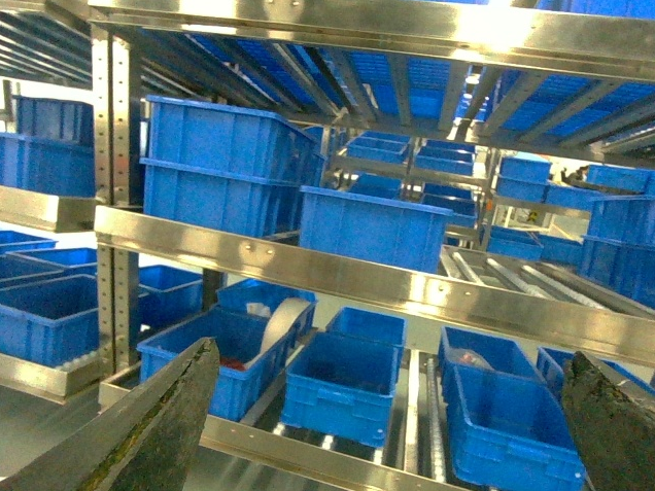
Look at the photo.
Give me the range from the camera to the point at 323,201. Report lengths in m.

0.987m.

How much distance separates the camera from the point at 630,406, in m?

0.074m.

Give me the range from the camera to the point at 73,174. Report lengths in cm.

126.2cm.

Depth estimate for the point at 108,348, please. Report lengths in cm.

134.7cm.

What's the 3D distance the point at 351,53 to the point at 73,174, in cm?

90.0cm.

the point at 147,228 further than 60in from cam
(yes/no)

No.

